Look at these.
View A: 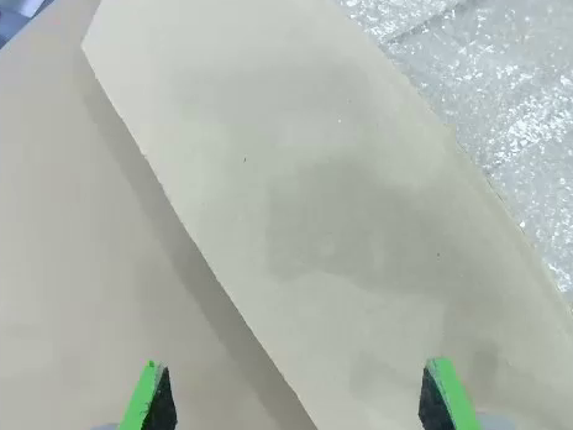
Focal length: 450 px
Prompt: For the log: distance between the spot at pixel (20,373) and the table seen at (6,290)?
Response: ~57 mm

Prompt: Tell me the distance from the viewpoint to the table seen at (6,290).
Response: 262 mm.

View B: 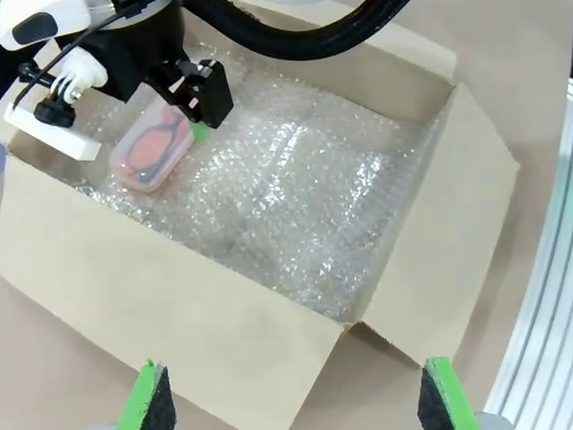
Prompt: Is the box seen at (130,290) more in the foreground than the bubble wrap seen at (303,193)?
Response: Yes

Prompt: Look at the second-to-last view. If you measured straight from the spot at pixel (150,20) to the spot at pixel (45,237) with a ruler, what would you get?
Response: Approximately 154 mm.

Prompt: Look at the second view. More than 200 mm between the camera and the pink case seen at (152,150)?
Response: Yes

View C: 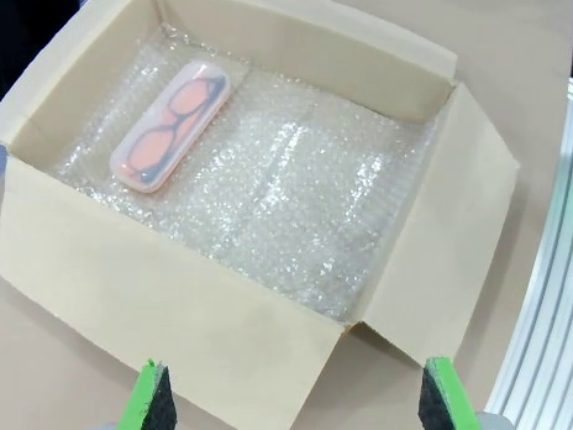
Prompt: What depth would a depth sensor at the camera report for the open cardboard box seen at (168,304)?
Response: 342 mm or so.

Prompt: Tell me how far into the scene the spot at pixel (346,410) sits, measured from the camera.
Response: Roughly 377 mm.

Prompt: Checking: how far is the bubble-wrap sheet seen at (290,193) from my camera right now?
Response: Approximately 446 mm.

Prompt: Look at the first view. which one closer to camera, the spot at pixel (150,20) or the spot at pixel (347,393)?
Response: The spot at pixel (347,393) is in front.

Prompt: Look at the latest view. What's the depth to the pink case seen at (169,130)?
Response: Approximately 453 mm.

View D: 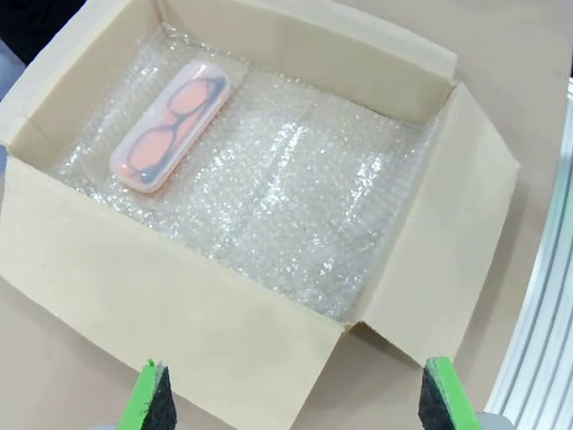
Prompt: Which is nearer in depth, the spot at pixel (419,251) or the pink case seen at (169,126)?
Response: Pretty sure it's the spot at pixel (419,251).

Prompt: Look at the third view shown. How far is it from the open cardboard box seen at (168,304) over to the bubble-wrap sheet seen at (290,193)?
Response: Approximately 170 mm.

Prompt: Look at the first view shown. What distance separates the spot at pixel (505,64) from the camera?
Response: Depth: 234 mm.

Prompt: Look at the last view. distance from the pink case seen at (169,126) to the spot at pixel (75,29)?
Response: Somewhere around 171 mm.

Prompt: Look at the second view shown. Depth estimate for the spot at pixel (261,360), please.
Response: Somewhere near 327 mm.

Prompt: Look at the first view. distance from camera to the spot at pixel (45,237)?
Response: The camera is 264 mm from the spot at pixel (45,237).

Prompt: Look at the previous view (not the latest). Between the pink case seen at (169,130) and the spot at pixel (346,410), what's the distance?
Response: Best guess: 329 mm.

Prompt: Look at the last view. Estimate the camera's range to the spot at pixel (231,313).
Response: Its depth is about 328 mm.

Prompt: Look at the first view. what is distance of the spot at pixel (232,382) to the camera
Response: Close to 234 mm.

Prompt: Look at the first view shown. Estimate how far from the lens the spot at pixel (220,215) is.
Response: The spot at pixel (220,215) sits about 210 mm away.

